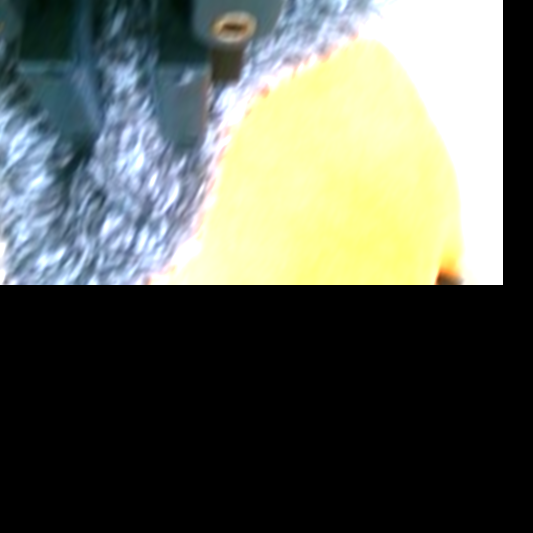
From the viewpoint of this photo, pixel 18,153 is 0.088 meters away.
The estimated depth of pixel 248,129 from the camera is 0.128 meters.
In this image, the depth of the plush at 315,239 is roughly 0.147 meters.
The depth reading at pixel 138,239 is 0.091 meters.
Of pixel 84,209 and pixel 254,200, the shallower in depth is pixel 84,209.
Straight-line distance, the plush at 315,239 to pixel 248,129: 0.039 meters.
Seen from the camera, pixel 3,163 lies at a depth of 0.088 meters.
